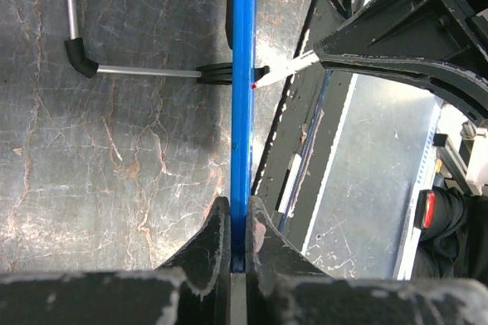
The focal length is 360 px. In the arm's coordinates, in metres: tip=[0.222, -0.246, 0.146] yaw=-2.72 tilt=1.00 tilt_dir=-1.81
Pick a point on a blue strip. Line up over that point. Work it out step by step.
Blue strip: at (241, 122)
Where the gripper would land: (101, 165)
Offset right in the image ~ -0.022 m, after correcting for the viewing angle (in raw pixels, the point is right of the landing spot)
Offset up in the image ~ 0.035 m
Image right, in the arm's axes = (cos(yaw), sin(yaw)) = (cos(-2.72), sin(-2.72)) = (-0.912, -0.409)
Image up, in the arm's axes = (-sin(yaw), cos(yaw)) = (0.409, -0.912)
Move = offset right * image right + offset up * image up = -0.022 * (-0.912, -0.409) + 0.035 * (0.409, -0.912) = (0.034, -0.023) m
New position = tip + move = (0.222, -0.246) + (0.034, -0.023) = (0.256, -0.269) m
Distance to move = sqrt(0.034**2 + (-0.023)**2) = 0.041 m
Already lined up (within 0.02 m)? 0.041 >= 0.02, so no
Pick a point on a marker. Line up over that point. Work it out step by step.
Marker: at (307, 59)
Where the gripper would land: (101, 165)
Offset right in the image ~ 0.123 m
Offset up in the image ~ 0.073 m
Image right, in the arm's axes = (cos(yaw), sin(yaw)) = (cos(-2.72), sin(-2.72)) = (-0.912, -0.409)
Image up, in the arm's axes = (-sin(yaw), cos(yaw)) = (0.409, -0.912)
Move = offset right * image right + offset up * image up = 0.123 * (-0.912, -0.409) + 0.073 * (0.409, -0.912) = (-0.082, -0.117) m
New position = tip + move = (0.222, -0.246) + (-0.082, -0.117) = (0.140, -0.363) m
Distance to move = sqrt((-0.082)**2 + (-0.117)**2) = 0.143 m
Already lined up (within 0.02 m)? 0.143 >= 0.02, so no
